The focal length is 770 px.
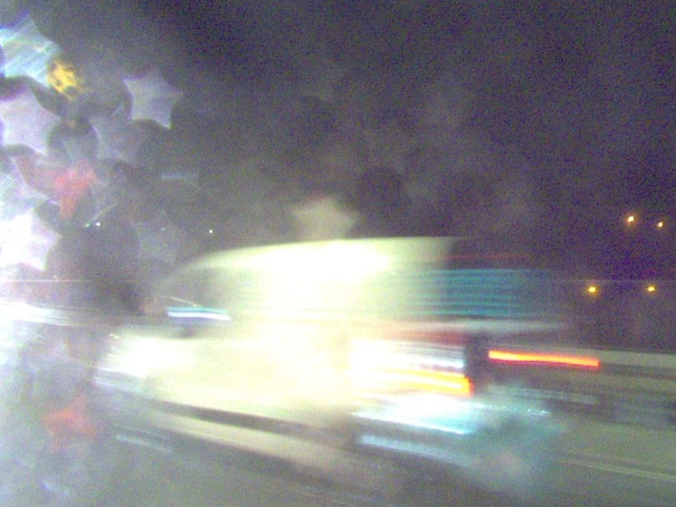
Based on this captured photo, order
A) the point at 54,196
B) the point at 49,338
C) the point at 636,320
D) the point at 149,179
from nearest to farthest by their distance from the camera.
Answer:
1. the point at 636,320
2. the point at 49,338
3. the point at 54,196
4. the point at 149,179

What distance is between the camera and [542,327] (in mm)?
3974

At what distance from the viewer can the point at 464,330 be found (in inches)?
160

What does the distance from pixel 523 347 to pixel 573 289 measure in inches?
21.8

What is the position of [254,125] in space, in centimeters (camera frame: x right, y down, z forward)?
(-842, -1265, 7967)

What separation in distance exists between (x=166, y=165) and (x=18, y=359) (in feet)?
212

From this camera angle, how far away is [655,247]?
27305mm

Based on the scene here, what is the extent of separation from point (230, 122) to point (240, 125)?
102cm

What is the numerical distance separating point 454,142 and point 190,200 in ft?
238

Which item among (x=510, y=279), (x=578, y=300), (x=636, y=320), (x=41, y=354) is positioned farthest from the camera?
(x=41, y=354)

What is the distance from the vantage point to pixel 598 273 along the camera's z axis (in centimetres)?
453

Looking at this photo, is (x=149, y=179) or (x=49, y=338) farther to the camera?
(x=149, y=179)

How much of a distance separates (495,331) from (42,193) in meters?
63.8

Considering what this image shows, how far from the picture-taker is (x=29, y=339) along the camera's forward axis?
1780 cm

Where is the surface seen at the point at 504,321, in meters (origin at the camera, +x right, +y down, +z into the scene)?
(0.87, 0.34, 3.97)

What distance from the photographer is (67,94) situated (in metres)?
2.75

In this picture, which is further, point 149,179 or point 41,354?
point 149,179

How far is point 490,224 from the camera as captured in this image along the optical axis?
443 centimetres

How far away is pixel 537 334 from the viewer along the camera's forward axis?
3.91m

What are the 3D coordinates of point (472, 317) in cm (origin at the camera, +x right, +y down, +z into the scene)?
(72, 33, 404)

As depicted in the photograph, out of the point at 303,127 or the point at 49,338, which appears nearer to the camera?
the point at 303,127

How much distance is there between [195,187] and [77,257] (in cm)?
2756

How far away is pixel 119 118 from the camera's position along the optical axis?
74.7 metres
